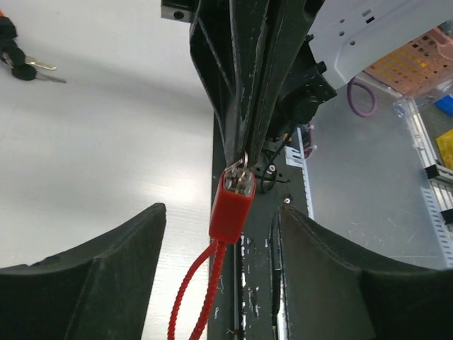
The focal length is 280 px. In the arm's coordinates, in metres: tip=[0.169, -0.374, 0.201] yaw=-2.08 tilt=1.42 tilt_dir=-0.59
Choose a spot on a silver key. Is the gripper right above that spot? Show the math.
Silver key: at (30, 60)
Where the gripper would land: (221, 208)
Offset right in the picture: about -0.174 m
Offset up in the picture: about 0.223 m
Picture right, in the arm's axes = (cos(yaw), sin(yaw)) = (cos(-2.08), sin(-2.08)) = (-0.487, -0.873)
Picture up, in the arm's axes = (-sin(yaw), cos(yaw)) = (0.873, -0.487)
Move = offset right * picture right + offset up * picture up = -0.174 * (-0.487, -0.873) + 0.223 * (0.873, -0.487) = (0.279, 0.043) m
Target = tip + move = (0.169, -0.374) + (0.279, 0.043) = (0.448, -0.331) m
Length of the move = sqrt(0.279^2 + 0.043^2) = 0.282 m
Lined up (within 0.02 m)? 0.282 >= 0.02, so no
